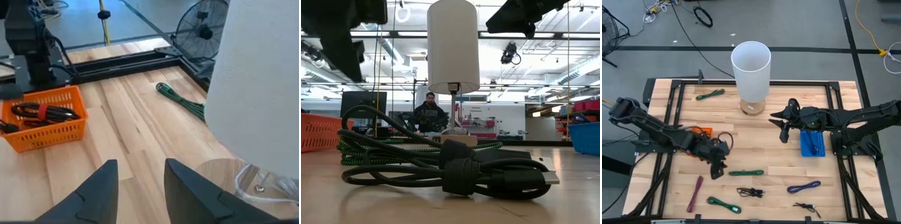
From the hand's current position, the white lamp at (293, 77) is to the right.
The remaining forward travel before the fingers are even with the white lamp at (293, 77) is seven centimetres.
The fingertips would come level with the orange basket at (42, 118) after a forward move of thirty-five centimetres.
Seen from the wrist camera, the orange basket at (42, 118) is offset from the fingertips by sixteen centimetres left.
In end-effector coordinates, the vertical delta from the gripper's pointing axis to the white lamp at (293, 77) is three centimetres up.
